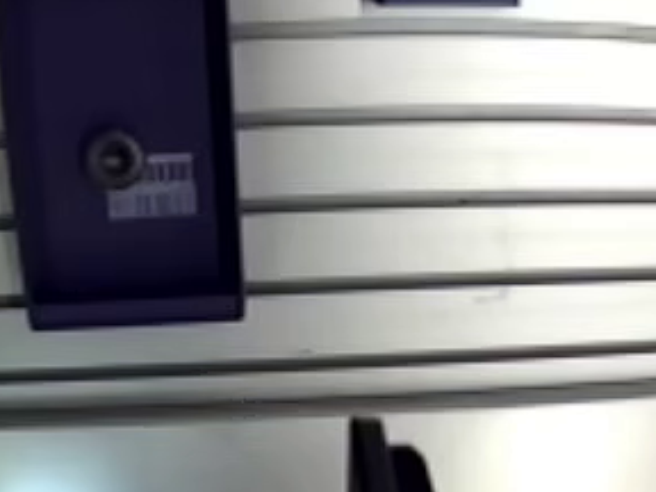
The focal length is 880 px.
The Euclidean distance from the surface at 249,160 to the surface at 94,299 measures 11.9 centimetres.
The photo places the surface at 244,7 at a depth of 46.9 centimetres.
From the lens, the surface at 53,28 is about 45.8 centimetres away.
The camera's distance to the surface at 342,269 comes out to 51.5 centimetres.
The camera's distance to the surface at 276,402 comes out to 53.7 centimetres.
Measured from the camera, the surface at 176,176 is 48.6 centimetres away.
The distance from the camera to the surface at 249,160 is 49.4 centimetres.
